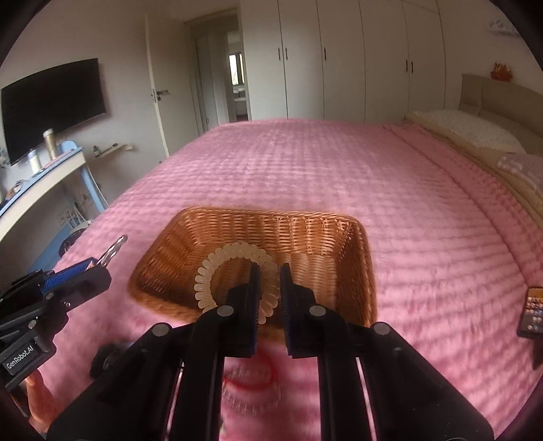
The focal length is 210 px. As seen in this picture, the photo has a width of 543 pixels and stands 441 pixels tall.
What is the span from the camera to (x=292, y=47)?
141.7 cm

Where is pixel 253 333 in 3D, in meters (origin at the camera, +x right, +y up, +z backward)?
(-0.006, -0.042, -0.070)

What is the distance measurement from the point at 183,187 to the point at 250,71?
1693mm

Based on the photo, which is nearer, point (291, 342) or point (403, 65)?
point (291, 342)

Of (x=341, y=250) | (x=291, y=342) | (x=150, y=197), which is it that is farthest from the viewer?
(x=150, y=197)

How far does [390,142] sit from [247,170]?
0.688 meters

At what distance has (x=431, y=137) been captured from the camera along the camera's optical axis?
813 mm

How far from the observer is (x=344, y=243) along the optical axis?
292mm

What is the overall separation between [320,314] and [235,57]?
464.2 centimetres

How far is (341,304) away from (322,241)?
10.5 cm

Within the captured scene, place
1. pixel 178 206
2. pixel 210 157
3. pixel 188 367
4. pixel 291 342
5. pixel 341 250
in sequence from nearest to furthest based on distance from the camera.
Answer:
pixel 188 367
pixel 291 342
pixel 341 250
pixel 178 206
pixel 210 157

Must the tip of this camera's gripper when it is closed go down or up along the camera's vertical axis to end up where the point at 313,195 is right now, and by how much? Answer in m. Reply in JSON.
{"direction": "up", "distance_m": 0.092}

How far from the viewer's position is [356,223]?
0.899 feet

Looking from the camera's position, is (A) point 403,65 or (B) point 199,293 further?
(A) point 403,65

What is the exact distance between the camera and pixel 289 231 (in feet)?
1.029

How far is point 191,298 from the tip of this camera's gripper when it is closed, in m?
0.181

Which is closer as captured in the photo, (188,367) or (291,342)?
(188,367)

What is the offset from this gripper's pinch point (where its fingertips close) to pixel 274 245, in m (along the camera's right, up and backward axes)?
(0.004, -0.003, -0.196)

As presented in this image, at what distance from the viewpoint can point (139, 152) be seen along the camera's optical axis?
170.8 centimetres

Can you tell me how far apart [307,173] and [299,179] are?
0.042 metres

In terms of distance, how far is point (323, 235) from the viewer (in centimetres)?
30.5

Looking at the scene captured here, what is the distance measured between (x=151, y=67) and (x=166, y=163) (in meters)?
1.722

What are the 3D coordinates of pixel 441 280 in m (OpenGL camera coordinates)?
(0.274, -0.096, -0.241)

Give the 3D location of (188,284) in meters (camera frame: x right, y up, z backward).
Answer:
(-0.117, -0.092, -0.275)

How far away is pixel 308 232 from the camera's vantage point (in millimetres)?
308

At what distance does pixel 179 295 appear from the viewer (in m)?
0.258

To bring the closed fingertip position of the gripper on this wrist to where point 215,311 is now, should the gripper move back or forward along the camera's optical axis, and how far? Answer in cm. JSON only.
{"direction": "back", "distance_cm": 5.2}
